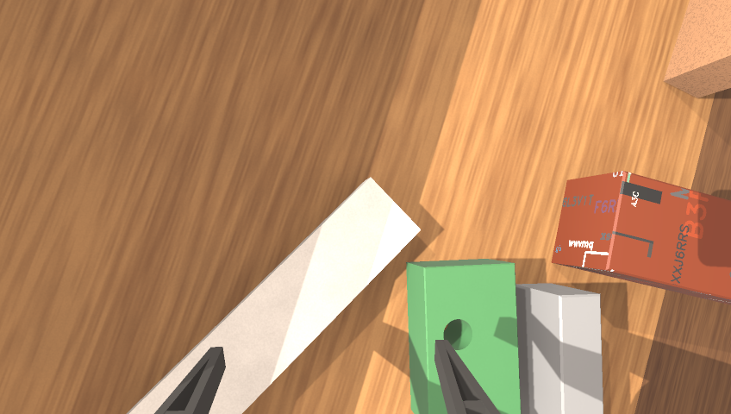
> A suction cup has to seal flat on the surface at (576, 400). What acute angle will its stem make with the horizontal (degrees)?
90 degrees
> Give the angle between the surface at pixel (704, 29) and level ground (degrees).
90 degrees
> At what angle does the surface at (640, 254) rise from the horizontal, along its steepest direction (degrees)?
0 degrees
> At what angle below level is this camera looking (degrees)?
80 degrees
